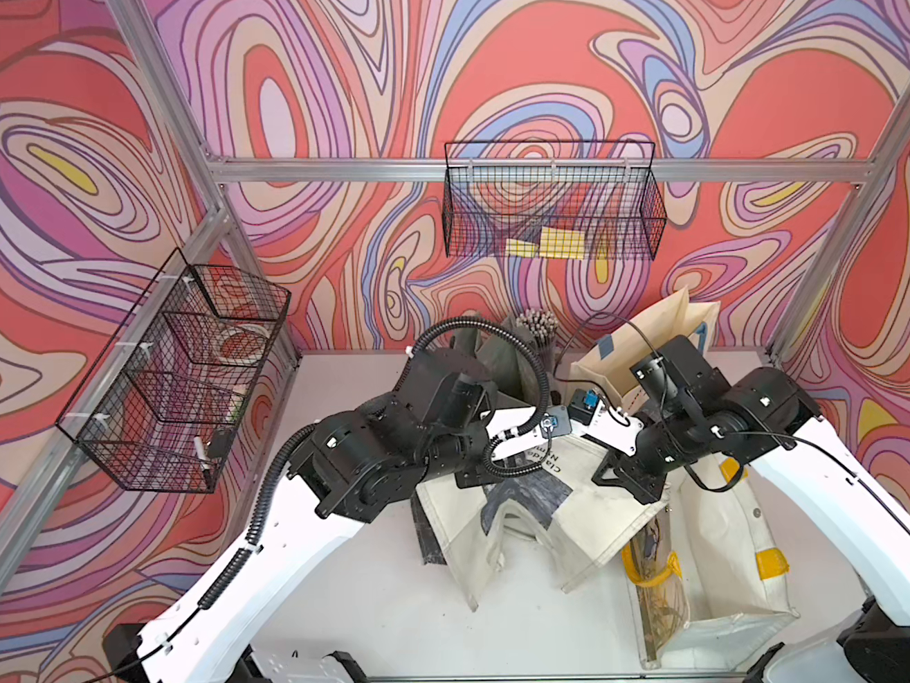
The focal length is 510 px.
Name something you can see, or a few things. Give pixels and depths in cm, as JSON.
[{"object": "aluminium frame crossbar", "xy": [452, 172], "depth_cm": 89.6}, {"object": "black cup of sticks", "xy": [539, 325], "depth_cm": 101.9}, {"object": "yellow sticky notes", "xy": [557, 242], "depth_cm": 93.7}]
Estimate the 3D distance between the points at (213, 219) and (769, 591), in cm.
109.3
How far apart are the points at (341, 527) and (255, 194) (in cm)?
82.3
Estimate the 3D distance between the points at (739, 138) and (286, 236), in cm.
88.1
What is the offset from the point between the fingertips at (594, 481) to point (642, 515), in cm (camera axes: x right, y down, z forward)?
5.8, 4.0, -2.2
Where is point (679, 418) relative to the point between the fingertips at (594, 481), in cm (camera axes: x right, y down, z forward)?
6.9, -9.0, -13.3
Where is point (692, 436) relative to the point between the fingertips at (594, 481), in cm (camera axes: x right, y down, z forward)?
6.4, -7.4, -18.7
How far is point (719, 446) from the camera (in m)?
0.470
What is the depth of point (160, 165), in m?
0.815
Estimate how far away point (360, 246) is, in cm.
105.5
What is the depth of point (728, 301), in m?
1.159
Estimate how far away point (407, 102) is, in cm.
85.4
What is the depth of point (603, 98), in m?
0.859
